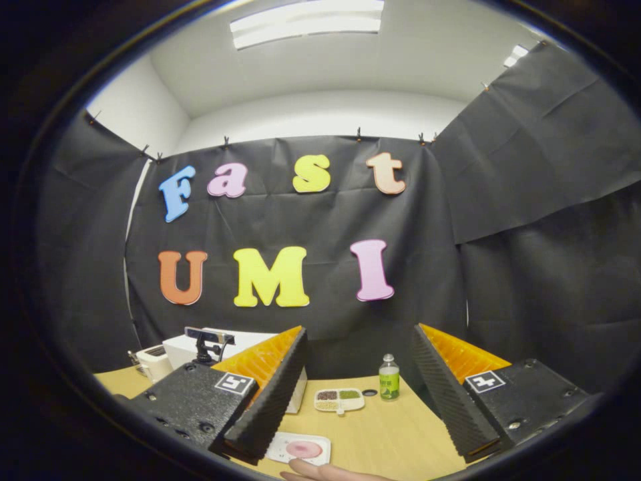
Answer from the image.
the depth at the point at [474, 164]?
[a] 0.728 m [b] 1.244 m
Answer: a
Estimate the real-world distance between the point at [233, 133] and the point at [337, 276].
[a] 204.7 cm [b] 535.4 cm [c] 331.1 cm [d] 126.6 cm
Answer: d
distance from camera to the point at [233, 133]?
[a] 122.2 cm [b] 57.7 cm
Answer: a
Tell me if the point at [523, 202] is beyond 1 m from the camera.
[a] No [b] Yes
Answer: a
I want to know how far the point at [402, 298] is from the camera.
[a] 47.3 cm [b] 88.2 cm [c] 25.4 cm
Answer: b
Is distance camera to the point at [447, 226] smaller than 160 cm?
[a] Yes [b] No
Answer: a
